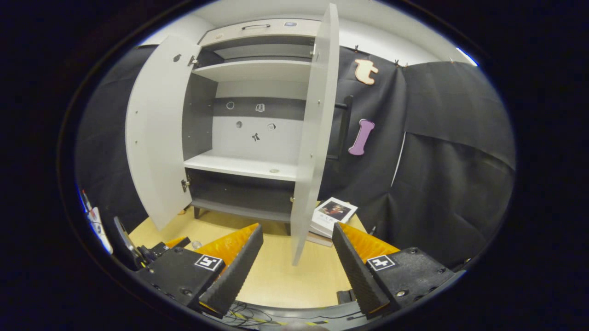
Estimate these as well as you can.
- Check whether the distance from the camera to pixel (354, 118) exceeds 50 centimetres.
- Yes.
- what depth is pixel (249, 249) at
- Close to 10.1 centimetres.
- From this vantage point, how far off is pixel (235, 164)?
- About 56.4 centimetres.
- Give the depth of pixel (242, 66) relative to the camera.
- Approximately 39.7 centimetres.
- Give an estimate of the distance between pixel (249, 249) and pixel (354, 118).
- Straight line: 104.7 centimetres.
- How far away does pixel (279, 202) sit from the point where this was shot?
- Depth: 73.2 centimetres.
